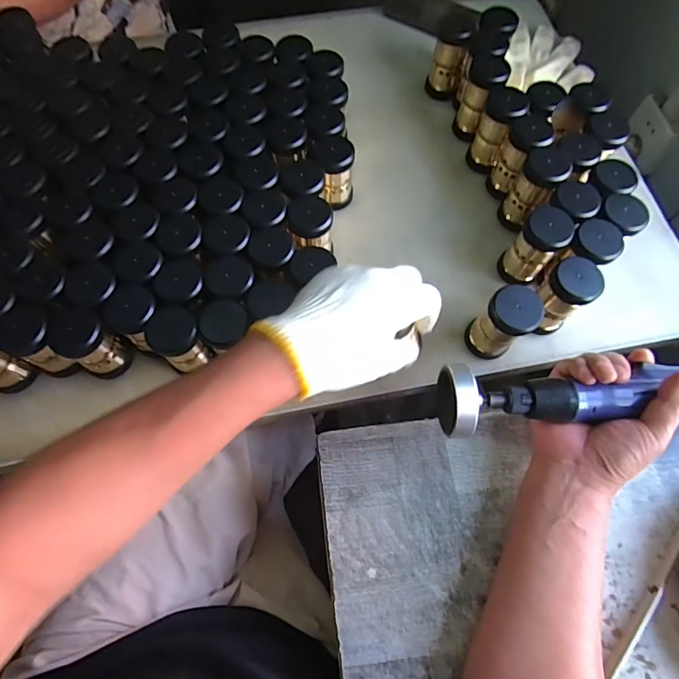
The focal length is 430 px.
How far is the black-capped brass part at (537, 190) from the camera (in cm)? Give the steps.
Opposite edges: (565, 152), (499, 220)
True size: about 10.4 cm
Apparent size = sqrt((565 - 499)^2 + (220 - 152)^2) = 95 px
Depth = focal length * true size / apparent size = 430 * 10.4 / 95 = 47.1 cm
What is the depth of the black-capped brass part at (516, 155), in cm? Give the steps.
Opposite edges: (547, 120), (486, 188)
True size: about 10.5 cm
Apparent size = sqrt((547 - 486)^2 + (188 - 120)^2) = 91 px
Depth = focal length * true size / apparent size = 430 * 10.5 / 91 = 49.6 cm
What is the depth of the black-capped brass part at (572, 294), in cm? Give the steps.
Opposite edges: (535, 332), (604, 279)
True size: about 8.6 cm
Apparent size = sqrt((604 - 535)^2 + (332 - 279)^2) = 87 px
Depth = focal length * true size / apparent size = 430 * 8.6 / 87 = 42.5 cm
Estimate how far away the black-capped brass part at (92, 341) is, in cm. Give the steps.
Opposite edges: (51, 318), (129, 365)
True size: about 8.7 cm
Apparent size = sqrt((129 - 51)^2 + (365 - 318)^2) = 91 px
Depth = focal length * true size / apparent size = 430 * 8.7 / 91 = 41.1 cm
